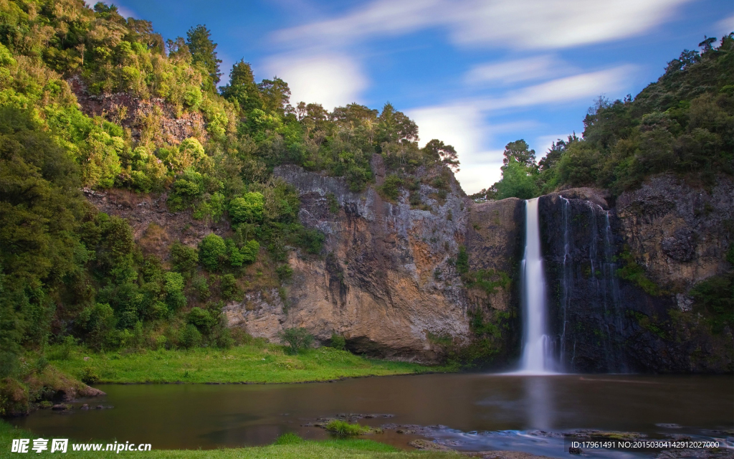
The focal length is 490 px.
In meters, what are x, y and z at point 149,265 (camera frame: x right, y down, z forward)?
(-14.43, 2.40, 32.34)

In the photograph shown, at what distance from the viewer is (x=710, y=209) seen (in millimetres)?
34219

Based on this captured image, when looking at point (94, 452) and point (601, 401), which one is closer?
point (94, 452)

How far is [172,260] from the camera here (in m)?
33.8

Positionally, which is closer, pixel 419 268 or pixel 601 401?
pixel 601 401

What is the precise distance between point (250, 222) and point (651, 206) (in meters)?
29.8

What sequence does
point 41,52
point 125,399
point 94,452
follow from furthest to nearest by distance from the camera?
1. point 41,52
2. point 125,399
3. point 94,452

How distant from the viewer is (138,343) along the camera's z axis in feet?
94.1

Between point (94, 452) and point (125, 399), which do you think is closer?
point (94, 452)

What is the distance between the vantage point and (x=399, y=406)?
20.2 meters

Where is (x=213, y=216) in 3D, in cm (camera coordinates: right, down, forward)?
(-1163, -95, 3688)

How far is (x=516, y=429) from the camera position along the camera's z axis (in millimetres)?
15797

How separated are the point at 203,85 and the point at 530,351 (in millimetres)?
35940

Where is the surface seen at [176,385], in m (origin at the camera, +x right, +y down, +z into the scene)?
(-9.53, 7.81, 24.41)

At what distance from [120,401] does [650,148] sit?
37042 mm

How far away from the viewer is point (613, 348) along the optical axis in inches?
1356

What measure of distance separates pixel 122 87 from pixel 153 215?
1070cm

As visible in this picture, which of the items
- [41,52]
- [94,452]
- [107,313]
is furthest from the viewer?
[41,52]

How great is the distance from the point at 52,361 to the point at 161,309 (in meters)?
7.06

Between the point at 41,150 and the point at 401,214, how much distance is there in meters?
25.3

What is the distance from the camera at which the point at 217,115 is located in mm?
42906

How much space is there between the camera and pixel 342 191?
40625 millimetres

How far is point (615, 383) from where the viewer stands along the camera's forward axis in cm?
2762
